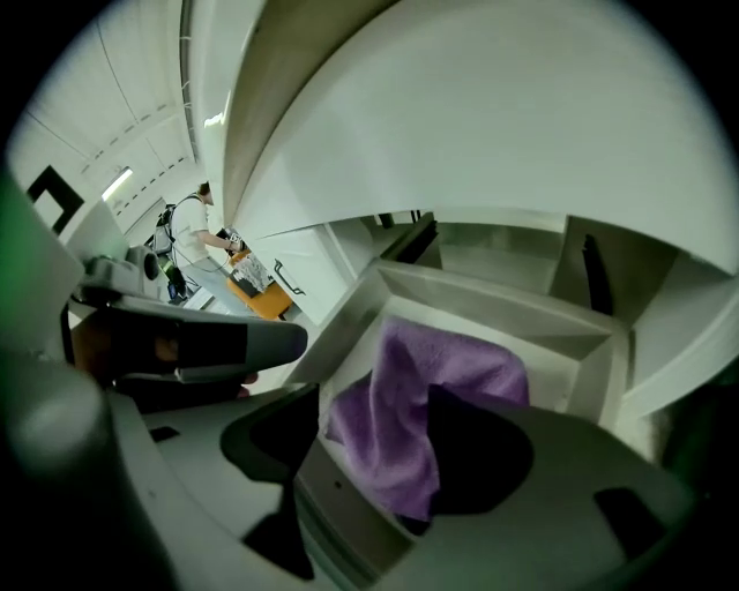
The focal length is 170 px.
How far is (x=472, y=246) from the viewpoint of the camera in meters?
0.54

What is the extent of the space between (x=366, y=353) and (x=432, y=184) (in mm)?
186

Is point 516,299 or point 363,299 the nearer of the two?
point 516,299

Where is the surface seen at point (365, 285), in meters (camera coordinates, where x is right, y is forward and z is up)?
(-0.006, 0.206, 0.014)

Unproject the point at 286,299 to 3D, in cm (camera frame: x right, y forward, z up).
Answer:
(-55.7, 109.1, -1.4)

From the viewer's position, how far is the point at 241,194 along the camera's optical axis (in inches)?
9.31

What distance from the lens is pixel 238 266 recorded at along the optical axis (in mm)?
860

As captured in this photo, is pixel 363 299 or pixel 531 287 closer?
pixel 363 299

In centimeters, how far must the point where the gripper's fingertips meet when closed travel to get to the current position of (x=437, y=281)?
10.8

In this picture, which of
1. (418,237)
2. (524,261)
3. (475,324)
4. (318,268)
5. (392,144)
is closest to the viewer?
(392,144)

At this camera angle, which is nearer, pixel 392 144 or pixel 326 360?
pixel 392 144

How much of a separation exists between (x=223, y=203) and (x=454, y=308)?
372 millimetres

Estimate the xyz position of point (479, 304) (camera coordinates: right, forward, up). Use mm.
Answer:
(96, 140, -6)

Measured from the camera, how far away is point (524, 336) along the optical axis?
12.6 centimetres

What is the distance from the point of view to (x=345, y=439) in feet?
0.41

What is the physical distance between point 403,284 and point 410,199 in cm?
12.5

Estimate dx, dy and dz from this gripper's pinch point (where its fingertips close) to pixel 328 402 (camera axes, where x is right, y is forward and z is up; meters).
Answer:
(-0.044, 0.081, -0.072)

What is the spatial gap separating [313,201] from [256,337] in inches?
4.71

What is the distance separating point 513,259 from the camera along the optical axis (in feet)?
1.48

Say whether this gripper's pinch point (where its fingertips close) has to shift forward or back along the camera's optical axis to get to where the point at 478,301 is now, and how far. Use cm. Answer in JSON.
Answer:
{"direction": "forward", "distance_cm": 3.1}

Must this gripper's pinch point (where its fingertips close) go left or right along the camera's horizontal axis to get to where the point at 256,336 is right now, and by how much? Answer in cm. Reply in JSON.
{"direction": "left", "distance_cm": 5.0}

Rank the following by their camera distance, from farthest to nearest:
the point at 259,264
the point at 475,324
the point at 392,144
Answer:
the point at 259,264 > the point at 475,324 > the point at 392,144

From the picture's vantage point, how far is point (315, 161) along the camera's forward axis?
99 mm

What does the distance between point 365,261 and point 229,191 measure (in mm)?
219

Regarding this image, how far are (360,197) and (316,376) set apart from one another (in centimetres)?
19.0

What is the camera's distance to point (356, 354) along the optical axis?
212 millimetres

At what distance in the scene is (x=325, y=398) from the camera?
192mm
